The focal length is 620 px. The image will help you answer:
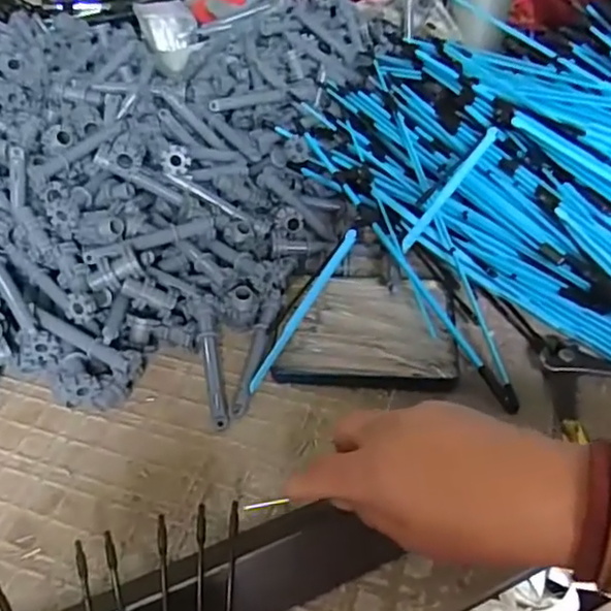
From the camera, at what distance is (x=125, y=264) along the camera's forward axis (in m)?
0.433

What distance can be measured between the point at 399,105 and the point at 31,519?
0.403m

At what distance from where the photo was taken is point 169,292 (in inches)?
17.44

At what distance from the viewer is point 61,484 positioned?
0.382 m

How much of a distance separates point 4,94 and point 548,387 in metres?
0.496

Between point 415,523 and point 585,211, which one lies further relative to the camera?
point 585,211

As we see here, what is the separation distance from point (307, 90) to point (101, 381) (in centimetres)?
32.3

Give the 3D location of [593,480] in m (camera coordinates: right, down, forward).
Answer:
(0.116, 0.070, 0.247)

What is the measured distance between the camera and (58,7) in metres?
0.732

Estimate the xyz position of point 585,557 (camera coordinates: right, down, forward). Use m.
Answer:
(0.110, 0.099, 0.241)

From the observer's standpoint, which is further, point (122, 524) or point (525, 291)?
point (525, 291)

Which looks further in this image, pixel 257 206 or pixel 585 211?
pixel 257 206

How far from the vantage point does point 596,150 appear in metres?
0.426

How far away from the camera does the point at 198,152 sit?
0.527 metres

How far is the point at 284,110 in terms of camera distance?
22.32 inches

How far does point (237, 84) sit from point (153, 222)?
0.556 feet

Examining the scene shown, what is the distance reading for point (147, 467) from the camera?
1.271 ft

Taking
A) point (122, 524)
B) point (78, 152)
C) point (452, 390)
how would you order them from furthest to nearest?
point (78, 152)
point (452, 390)
point (122, 524)

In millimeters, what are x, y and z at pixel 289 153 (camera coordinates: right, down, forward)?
(-13, -124, 500)

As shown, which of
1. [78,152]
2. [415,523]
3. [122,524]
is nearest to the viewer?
[415,523]

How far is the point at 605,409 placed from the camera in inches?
15.48

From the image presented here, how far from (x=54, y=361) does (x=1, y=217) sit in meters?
0.117

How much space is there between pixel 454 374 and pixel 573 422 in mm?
77
